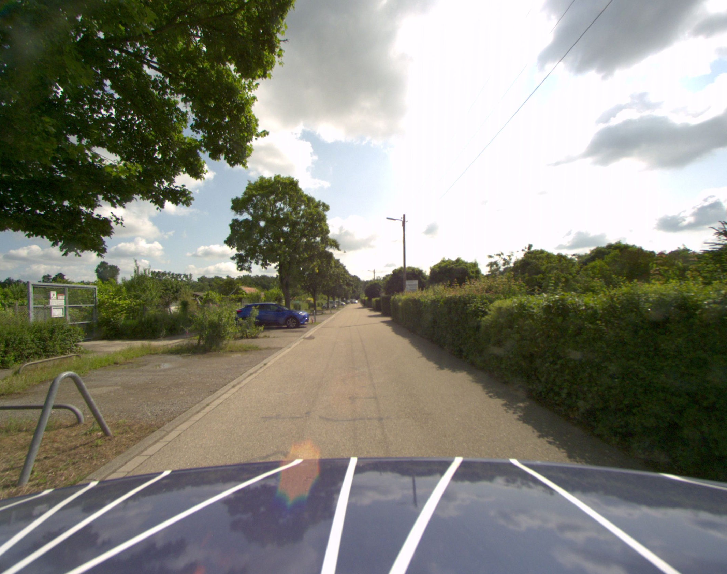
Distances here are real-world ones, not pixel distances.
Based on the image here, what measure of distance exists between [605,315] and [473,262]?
2437 cm

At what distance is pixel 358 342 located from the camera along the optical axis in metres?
11.8

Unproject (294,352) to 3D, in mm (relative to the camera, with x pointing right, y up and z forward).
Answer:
(-2303, -2174, 10087)

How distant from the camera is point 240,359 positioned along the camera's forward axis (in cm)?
1003

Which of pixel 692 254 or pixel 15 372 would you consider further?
pixel 692 254

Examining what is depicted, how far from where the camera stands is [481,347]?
6.82 meters

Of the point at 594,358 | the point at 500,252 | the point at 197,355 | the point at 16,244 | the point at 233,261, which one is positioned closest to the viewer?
the point at 594,358

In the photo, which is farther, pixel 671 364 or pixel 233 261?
pixel 233 261

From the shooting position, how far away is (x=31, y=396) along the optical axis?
5.79 metres

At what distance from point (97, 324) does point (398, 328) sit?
13.9 m

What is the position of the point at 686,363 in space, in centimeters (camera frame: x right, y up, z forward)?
(272, -65, 268)

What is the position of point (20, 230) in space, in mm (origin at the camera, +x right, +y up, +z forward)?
(-4176, 690, 3694)

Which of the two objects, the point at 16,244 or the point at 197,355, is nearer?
the point at 16,244

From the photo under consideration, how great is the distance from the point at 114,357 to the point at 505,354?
34.3 ft

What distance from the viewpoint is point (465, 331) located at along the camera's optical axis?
7493 millimetres

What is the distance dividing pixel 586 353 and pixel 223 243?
20.9 meters

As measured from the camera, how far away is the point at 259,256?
18327 mm

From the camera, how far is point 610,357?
3.40 m

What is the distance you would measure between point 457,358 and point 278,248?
12.8 m

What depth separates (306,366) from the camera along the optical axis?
310 inches

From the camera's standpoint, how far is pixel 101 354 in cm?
1039

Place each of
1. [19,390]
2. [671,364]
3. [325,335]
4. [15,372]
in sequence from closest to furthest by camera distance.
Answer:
[671,364] → [19,390] → [15,372] → [325,335]

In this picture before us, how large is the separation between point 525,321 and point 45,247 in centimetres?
704
